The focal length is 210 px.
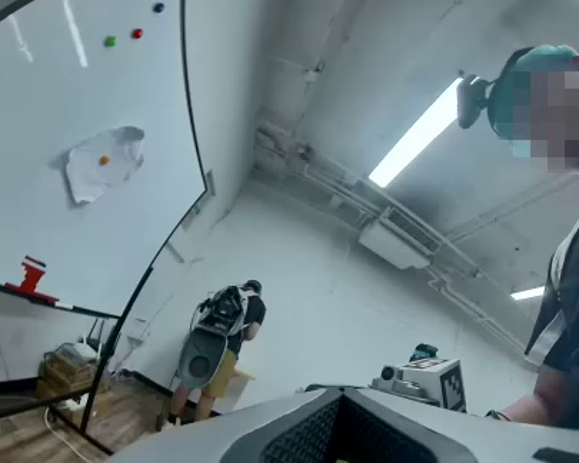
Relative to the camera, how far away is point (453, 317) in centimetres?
281.6

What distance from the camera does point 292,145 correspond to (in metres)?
2.570

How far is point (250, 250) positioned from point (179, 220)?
161.2 centimetres

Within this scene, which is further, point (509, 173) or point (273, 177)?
point (273, 177)

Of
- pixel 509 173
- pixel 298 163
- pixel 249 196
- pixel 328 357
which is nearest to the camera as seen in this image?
pixel 509 173

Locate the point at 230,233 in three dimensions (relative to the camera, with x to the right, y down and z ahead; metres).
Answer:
(-0.770, 0.017, 2.917)

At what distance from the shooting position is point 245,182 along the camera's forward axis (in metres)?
3.232

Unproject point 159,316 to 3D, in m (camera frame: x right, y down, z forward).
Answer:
(-1.574, 0.916, 2.332)

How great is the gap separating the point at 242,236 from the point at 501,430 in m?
2.974

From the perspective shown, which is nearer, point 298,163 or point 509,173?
point 509,173

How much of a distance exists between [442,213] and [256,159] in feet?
8.386

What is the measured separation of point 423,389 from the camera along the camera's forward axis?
162mm

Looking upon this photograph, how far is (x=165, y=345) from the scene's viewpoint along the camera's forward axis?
7.227 ft

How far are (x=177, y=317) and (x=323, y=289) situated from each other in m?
1.847

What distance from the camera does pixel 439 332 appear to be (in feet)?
8.795

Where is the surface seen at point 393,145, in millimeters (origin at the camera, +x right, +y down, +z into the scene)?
(823, -754, 1656)

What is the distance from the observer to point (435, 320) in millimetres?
2759

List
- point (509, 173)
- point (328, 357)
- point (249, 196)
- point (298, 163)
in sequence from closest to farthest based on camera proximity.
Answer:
point (509, 173) → point (328, 357) → point (298, 163) → point (249, 196)

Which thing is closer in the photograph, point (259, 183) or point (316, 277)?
point (316, 277)

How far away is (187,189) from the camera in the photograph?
4.000 feet

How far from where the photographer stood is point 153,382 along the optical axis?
6.531 feet

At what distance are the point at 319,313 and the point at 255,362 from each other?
39.54 inches

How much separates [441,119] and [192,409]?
362.0cm
